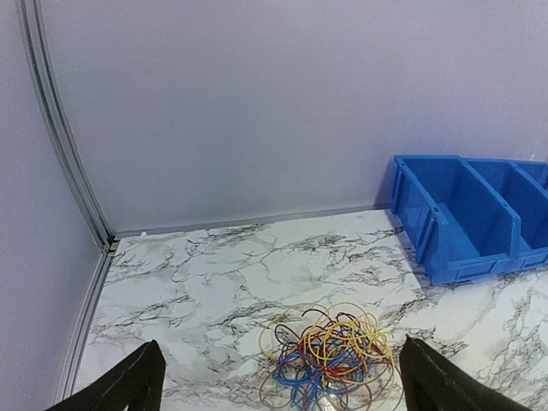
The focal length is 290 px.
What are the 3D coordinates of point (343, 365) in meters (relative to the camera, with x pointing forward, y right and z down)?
(0.311, 0.078, 0.186)

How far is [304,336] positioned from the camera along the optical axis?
325mm

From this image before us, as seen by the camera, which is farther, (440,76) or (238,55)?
(440,76)

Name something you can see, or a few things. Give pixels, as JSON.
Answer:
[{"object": "cables", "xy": [330, 350]}]

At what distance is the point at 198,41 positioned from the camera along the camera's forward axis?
1.216 ft

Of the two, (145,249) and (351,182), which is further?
(351,182)

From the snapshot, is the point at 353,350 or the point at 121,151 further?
the point at 121,151

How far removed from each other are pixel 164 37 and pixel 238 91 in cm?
14.7

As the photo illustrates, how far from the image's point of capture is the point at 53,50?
32.5 cm

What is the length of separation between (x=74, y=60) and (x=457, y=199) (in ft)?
2.446

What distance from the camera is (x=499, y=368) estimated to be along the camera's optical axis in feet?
0.893

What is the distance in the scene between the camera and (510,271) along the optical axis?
37.4 centimetres

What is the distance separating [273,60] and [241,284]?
349 mm

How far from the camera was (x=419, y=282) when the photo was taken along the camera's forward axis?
0.411 meters

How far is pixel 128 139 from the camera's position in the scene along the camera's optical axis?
44.6cm

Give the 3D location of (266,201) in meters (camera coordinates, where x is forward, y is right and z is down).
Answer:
(0.557, -0.025, -0.018)

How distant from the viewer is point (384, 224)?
1.729 ft

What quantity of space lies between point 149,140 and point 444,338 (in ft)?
1.820
